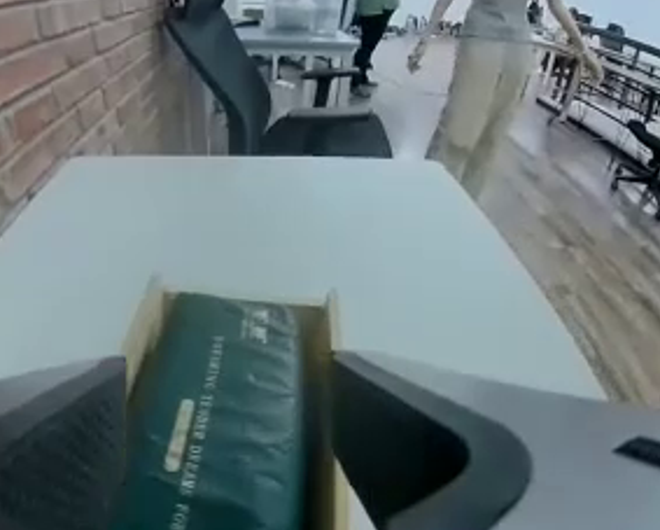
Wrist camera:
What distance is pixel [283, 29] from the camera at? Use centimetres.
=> The depth is 149.4 centimetres.
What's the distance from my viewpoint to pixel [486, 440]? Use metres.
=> 0.061 metres from the camera.
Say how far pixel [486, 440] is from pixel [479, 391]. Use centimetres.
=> Roughly 1.5 centimetres.
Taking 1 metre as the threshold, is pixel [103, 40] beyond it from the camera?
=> No.
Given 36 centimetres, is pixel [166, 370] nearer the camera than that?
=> Yes.
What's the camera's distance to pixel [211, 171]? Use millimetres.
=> Its depth is about 453 millimetres.
